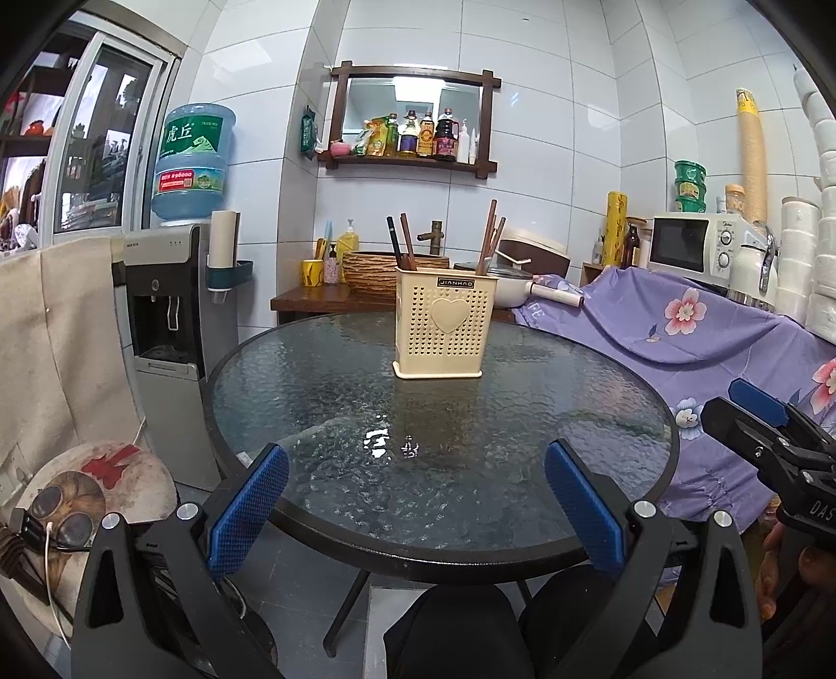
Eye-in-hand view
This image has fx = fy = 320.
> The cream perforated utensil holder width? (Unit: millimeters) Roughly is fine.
136 mm
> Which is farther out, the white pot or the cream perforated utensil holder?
The white pot sits farther back.
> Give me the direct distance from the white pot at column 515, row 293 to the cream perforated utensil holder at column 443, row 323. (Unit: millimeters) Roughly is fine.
Best guess: 630 mm.
